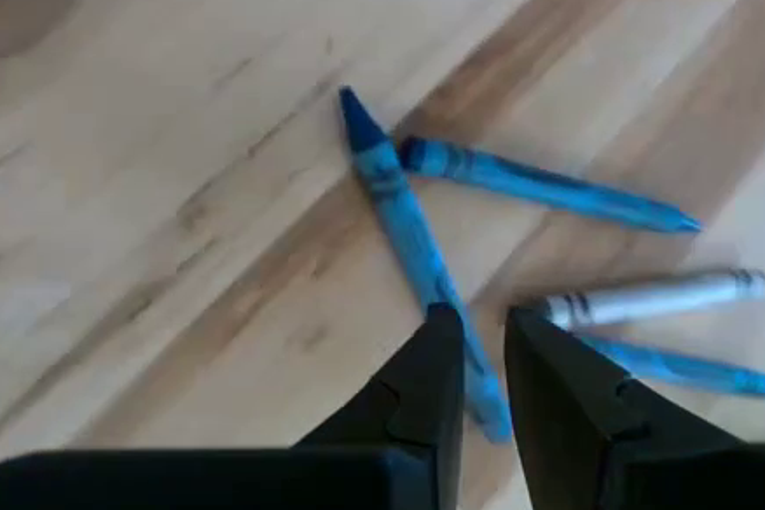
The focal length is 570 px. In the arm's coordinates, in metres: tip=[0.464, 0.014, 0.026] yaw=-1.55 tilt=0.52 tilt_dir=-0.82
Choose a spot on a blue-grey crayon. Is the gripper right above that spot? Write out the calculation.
Blue-grey crayon: pixel (402, 220)
Going straight down, the gripper lands at: (430, 305)
Error right in the image ≈ -0.009 m
Error up in the image ≈ 0.020 m
Image right, in the arm's axes = (cos(yaw), sin(yaw)) = (cos(-1.55), sin(-1.55)) = (0.021, -1.000)
Image up, in the arm's axes = (-sin(yaw), cos(yaw)) = (1.000, 0.021)
Move = error right × image right + error up × image up = -0.009 × (0.021, -1.000) + 0.020 × (1.000, 0.021) = (0.020, 0.009) m
Goal = tip + move = (0.464, 0.014) + (0.020, 0.009) = (0.484, 0.023) m
Length of the move = √(0.020² + 0.009²) = 0.022 m
Lined up (within 0.02 m)? 0.022 ≥ 0.02, so no
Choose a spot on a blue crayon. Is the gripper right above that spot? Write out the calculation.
Blue crayon: pixel (709, 374)
Going straight down, the gripper lands at: (430, 305)
Error right in the image ≈ 0.090 m
Error up in the image ≈ -0.026 m
Image right, in the arm's axes = (cos(yaw), sin(yaw)) = (cos(-1.55), sin(-1.55)) = (0.021, -1.000)
Image up, in the arm's axes = (-sin(yaw), cos(yaw)) = (1.000, 0.021)
Move = error right × image right + error up × image up = 0.090 × (0.021, -1.000) + (-0.026) × (1.000, 0.021) = (-0.024, -0.091) m
Goal = tip + move = (0.464, 0.014) + (-0.024, -0.091) = (0.440, -0.077) m
Length of the move = √((-0.024)² + (-0.091)²) = 0.094 m
Lined up (within 0.02 m)? 0.094 ≥ 0.02, so no
